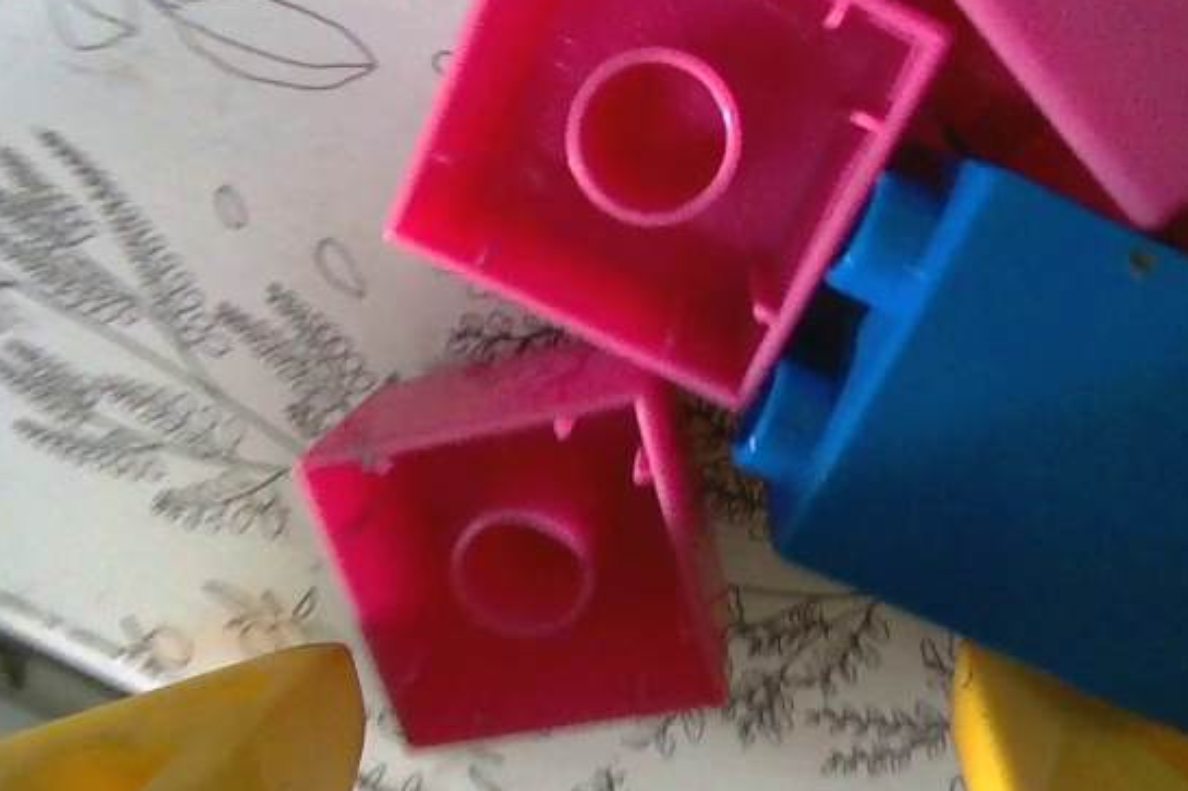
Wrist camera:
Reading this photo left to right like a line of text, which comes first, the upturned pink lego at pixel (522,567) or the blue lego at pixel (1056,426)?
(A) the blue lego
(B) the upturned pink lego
B
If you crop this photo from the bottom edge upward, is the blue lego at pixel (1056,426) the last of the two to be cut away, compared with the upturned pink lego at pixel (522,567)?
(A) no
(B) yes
B
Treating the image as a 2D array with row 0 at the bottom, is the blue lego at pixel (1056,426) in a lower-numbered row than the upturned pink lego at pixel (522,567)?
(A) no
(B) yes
A
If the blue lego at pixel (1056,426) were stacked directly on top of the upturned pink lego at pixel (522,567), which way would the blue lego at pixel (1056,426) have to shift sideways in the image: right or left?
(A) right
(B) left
B
